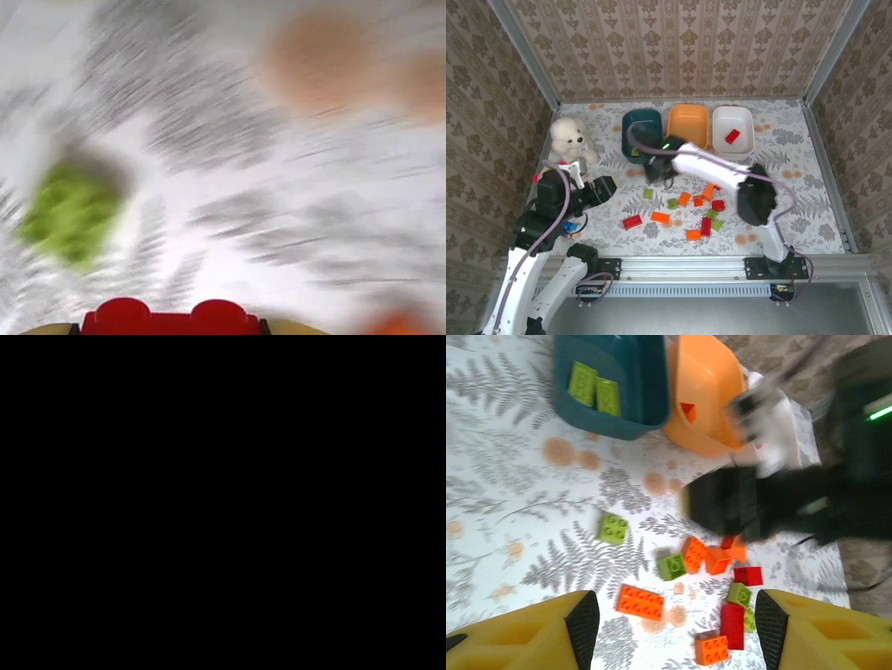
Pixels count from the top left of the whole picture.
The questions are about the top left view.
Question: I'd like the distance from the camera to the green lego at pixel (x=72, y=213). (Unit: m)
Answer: Around 0.190m

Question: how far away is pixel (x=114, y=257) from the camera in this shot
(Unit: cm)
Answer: Around 21.3cm

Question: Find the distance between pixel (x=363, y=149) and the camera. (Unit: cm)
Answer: Around 20.5cm

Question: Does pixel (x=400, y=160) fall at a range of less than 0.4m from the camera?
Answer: Yes

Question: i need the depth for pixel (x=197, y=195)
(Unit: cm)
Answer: Around 20.8cm

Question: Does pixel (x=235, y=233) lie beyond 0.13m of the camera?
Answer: Yes

